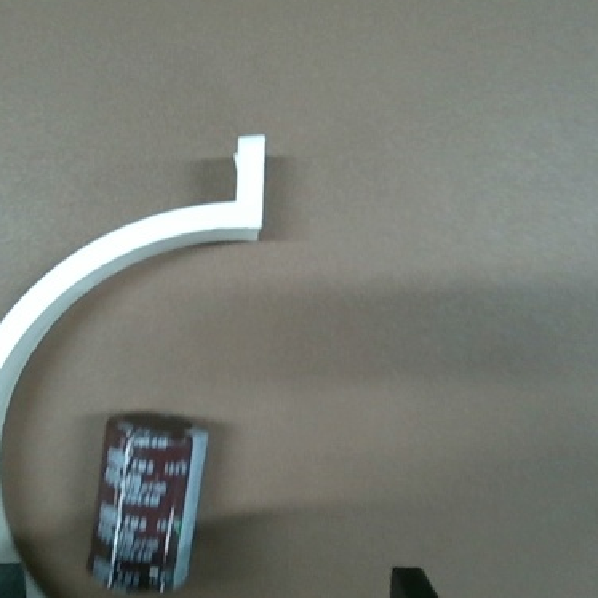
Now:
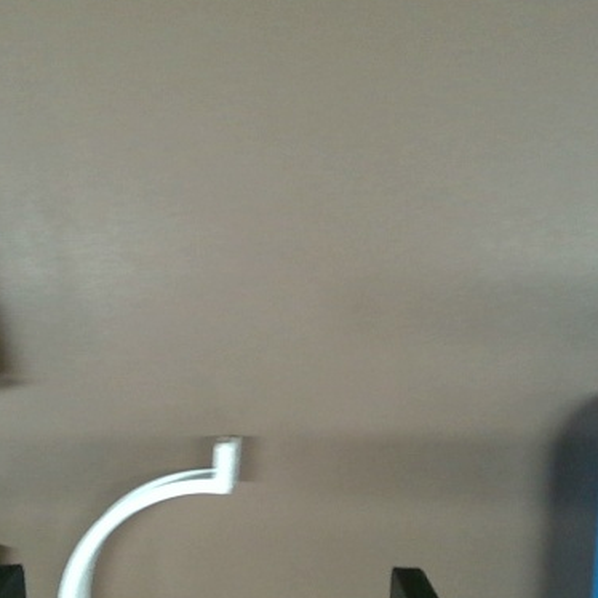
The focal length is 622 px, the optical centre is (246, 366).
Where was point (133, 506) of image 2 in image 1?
[86, 269]
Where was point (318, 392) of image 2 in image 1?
[394, 71]
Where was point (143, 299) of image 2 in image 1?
out of view
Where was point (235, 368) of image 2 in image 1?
[250, 31]
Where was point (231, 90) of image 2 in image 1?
out of view
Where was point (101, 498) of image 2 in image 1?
[14, 290]
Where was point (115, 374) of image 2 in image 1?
[30, 51]
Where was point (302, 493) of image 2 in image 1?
[372, 254]
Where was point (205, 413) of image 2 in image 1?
[198, 117]
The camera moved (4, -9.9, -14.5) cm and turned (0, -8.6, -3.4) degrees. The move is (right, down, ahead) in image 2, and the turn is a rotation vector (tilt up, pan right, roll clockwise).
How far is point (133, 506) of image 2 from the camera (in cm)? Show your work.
Match in image 1: (86, 269)
Lens distortion: small
With the camera's turn undone = (86, 269) rotated by (0, 8.6, 3.4) degrees = (188, 265)
Disparity in y = 265 - 506 = -241 px
Pixels from centre = 265 - 366 = -101 px
Depth = (focal length * move down - pixels from centre * move ahead) / disparity = (622 * (-9.9) - (-101) * (-14.5)) / (-241) = (-6157.8 - 1464.5) / (-241) = -7622.3 / (-241) = 31.6 cm
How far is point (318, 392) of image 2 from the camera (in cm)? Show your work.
Match in image 1: (394, 71)
Lens distortion: small
With the camera's turn undone = (394, 71) rotated by (0, 8.6, 3.4) degrees = (516, 68)
Disparity in y = 68 - 392 = -324 px
Pixels from centre = 68 - 366 = -298 px
Depth = (focal length * move down - pixels from centre * move ahead) / disparity = (622 * (-9.9) - (-298) * (-14.5)) / (-324) = (-6157.8 - 4321) / (-324) = -10478.8 / (-324) = 32.3 cm
